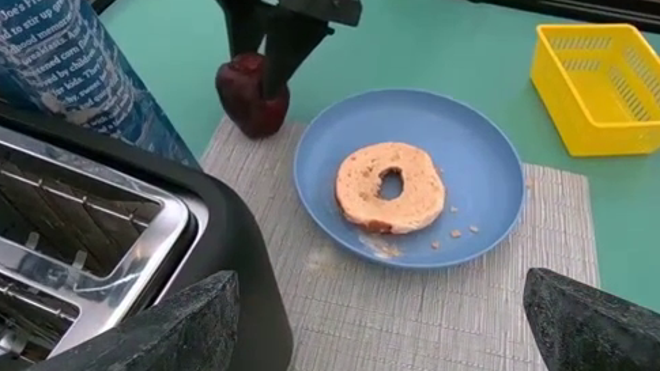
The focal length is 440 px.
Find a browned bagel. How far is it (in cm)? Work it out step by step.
Location: (400, 215)
Edges: (335, 188), (444, 188)
Size in the image = 444 - 335 = 109 px
Physical size ~ 9.2 cm
Distance = focal length * physical size / size in the image = 440 * 9.2 / 109 = 37.1 cm
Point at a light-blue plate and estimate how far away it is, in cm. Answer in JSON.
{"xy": [415, 117], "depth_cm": 43.0}
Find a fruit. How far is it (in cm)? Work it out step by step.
Location: (255, 112)
Edges: (229, 63), (278, 130)
Size in the image = sqrt((278 - 229)**2 + (130 - 63)**2) = 83 px
Physical size ~ 7.1 cm
Distance = focal length * physical size / size in the image = 440 * 7.1 / 83 = 37.6 cm
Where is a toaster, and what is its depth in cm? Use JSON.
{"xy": [67, 227], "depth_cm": 21.6}
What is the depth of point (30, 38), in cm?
17.5
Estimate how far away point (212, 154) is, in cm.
41.6
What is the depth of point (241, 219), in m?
0.175
